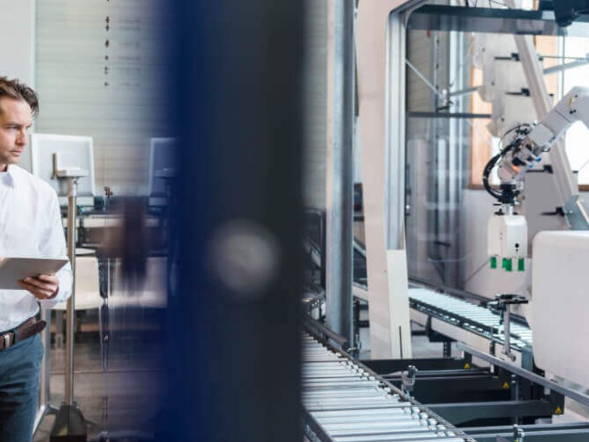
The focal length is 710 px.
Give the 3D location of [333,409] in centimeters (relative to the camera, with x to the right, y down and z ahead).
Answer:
(11, 54, 209)

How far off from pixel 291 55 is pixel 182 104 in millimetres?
65

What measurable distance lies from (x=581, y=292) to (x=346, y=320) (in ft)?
4.05

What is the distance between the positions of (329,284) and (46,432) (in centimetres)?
216

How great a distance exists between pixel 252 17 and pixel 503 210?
2987 millimetres

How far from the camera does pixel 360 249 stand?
556 centimetres

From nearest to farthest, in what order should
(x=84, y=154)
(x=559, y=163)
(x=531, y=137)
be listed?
(x=531, y=137), (x=84, y=154), (x=559, y=163)

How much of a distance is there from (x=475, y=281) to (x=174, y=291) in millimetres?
7451

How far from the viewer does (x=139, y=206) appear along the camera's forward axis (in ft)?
1.62

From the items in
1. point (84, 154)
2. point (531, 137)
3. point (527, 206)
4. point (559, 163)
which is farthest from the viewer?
point (527, 206)

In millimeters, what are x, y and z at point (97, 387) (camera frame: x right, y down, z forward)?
(-375, 318, 1353)

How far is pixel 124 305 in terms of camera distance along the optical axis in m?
0.75

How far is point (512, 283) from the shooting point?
648 centimetres

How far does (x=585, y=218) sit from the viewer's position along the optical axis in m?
4.43

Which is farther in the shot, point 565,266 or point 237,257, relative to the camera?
point 565,266

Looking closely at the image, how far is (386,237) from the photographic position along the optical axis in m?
3.23

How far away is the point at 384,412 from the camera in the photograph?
6.98 ft

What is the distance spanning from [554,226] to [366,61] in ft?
9.78

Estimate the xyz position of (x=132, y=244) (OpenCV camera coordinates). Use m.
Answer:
(-0.13, 0.02, 0.59)

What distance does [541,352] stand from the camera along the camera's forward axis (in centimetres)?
276

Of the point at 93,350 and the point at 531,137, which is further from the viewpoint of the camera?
the point at 531,137

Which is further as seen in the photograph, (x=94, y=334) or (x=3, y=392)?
(x=94, y=334)

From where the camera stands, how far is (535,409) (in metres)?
2.76
